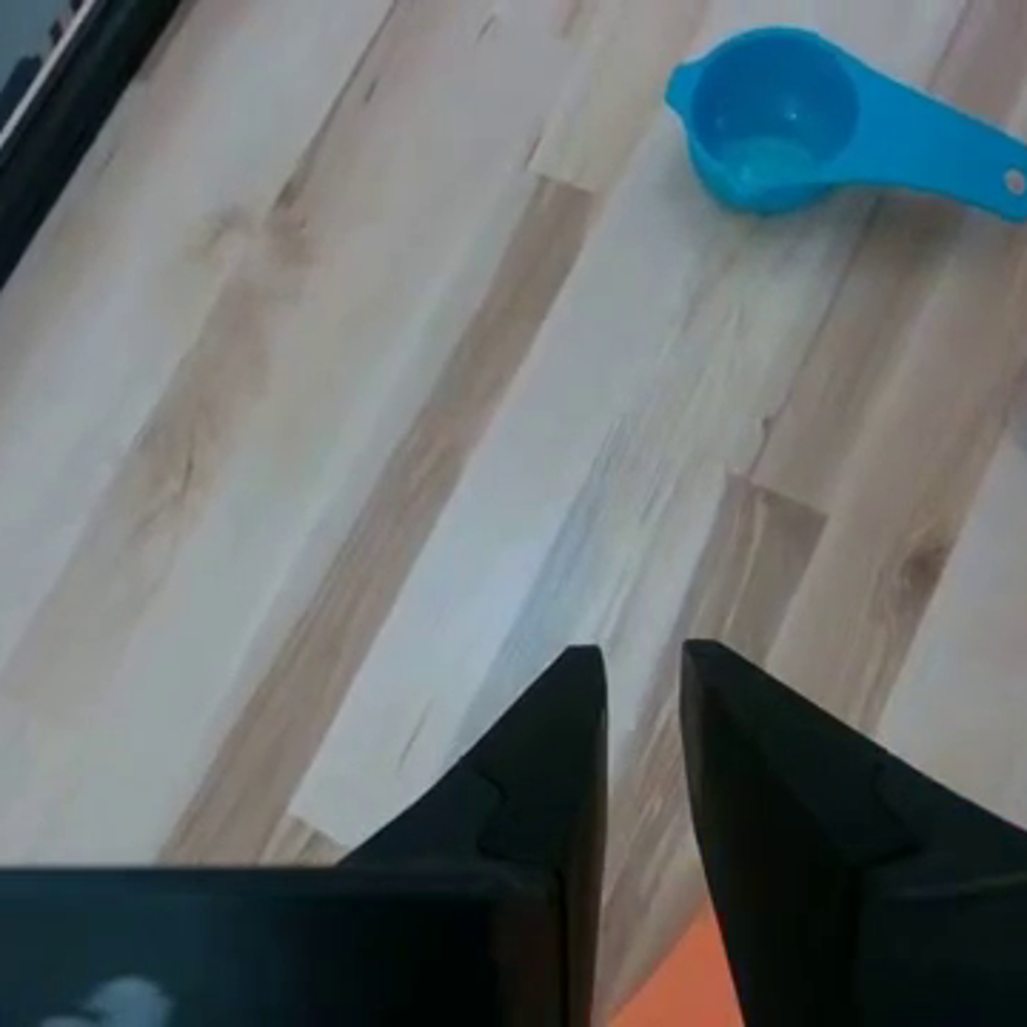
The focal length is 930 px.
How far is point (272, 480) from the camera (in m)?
0.367
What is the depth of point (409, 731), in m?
0.340
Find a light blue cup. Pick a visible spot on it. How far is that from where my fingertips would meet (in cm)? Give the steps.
Where the fingertips would meet: at (638, 685), depth ~ 11.0 cm
Light blue cup: at (774, 124), depth ~ 35.6 cm
Forward = object depth - fingertip depth = 35.6 - 11.0 = 24.6 cm
Right of the fingertips ~ 7.6 cm
Down from the fingertips ~ -17.4 cm
Total distance = sqrt(forward**2 + right**2 + down**2) = sqrt(24.6**2 + 7.6**2 + (-17.4)**2) = 31.1 cm
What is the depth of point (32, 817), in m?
0.350
